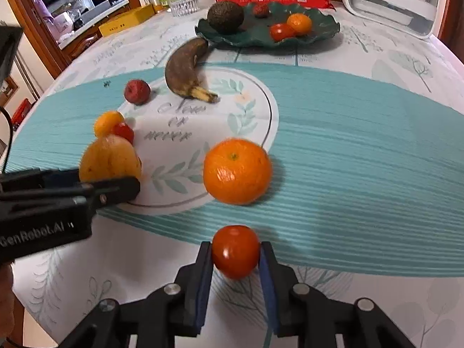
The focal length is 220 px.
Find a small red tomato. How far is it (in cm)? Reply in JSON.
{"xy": [236, 250], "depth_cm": 10.5}
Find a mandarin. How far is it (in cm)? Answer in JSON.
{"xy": [237, 170], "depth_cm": 12.9}
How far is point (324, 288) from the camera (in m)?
0.12
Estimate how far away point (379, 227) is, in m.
0.13
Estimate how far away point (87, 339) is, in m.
0.04
